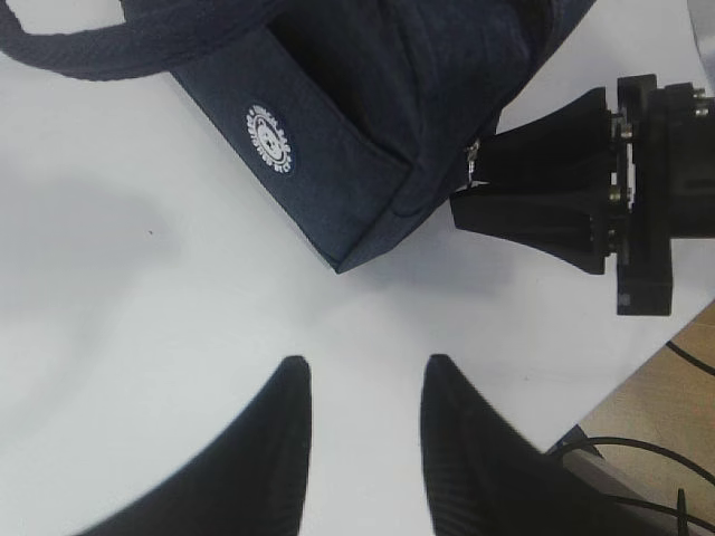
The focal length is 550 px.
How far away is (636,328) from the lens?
1.146ft

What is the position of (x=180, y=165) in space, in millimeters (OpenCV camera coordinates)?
(-106, -50, 328)

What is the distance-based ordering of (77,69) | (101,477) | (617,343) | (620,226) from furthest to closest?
1. (617,343)
2. (101,477)
3. (620,226)
4. (77,69)

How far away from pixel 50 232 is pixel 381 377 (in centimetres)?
20.1

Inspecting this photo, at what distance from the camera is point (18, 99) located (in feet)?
1.06

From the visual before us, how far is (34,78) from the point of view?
329 mm

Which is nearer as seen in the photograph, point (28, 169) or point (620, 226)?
point (620, 226)

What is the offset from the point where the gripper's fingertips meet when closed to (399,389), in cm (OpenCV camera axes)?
(2.1, 4.4, 19.4)

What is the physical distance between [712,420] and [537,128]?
99.5 centimetres

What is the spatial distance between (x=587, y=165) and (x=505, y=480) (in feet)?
0.52

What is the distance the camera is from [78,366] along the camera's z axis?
11.43 inches

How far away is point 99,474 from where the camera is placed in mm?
279

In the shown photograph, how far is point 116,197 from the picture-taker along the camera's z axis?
317 mm

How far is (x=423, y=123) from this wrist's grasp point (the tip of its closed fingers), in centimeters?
10.1

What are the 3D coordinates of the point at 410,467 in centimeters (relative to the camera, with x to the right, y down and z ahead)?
(2.9, 12.0, 30.4)

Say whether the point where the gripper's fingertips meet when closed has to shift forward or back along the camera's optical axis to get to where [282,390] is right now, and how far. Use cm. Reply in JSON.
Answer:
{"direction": "back", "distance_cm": 2.1}

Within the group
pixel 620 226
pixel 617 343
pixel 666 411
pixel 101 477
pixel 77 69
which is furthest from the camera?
pixel 666 411

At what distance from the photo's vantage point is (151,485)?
0.921 feet

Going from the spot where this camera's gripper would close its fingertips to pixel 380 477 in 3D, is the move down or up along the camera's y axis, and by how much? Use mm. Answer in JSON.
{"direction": "down", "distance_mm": 88}

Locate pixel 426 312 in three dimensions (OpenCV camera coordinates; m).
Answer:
(0.041, 0.038, 0.329)

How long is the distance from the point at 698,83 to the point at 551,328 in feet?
0.75

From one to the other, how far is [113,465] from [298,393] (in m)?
0.23

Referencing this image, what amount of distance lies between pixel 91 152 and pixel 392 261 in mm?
188

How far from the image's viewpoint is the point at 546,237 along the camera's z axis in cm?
21.7

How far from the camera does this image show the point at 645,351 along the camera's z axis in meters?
0.35

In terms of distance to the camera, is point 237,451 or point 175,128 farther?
point 175,128

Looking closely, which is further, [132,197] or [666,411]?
[666,411]
